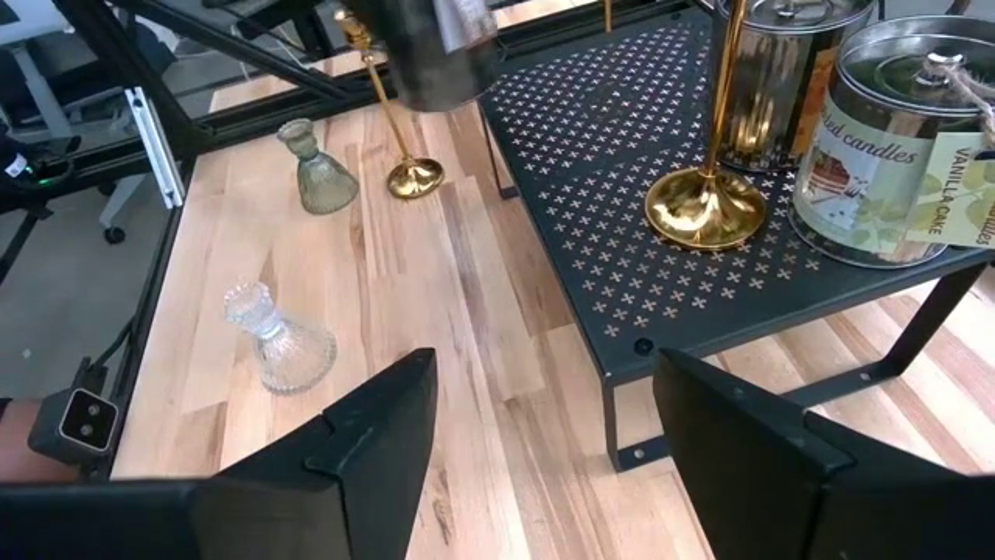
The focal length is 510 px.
Give me the fingertip distance to the brass stick at (720, 117). (Unit: inches)
Answer:
8.0
